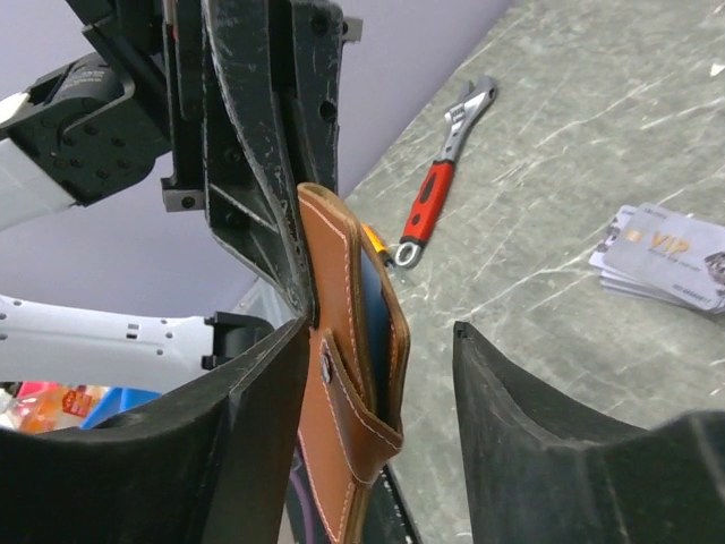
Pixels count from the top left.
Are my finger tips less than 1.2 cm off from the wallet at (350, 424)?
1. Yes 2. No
2
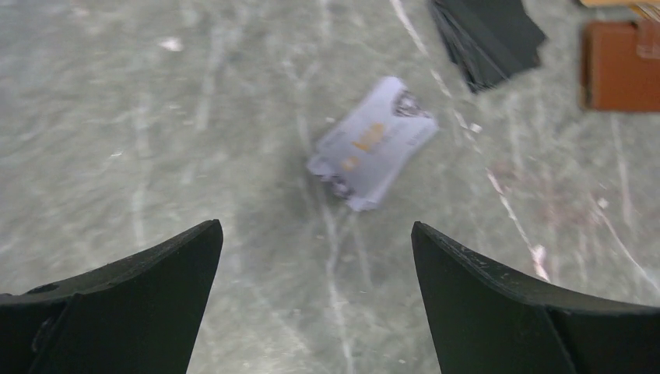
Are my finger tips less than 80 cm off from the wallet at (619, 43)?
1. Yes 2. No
1
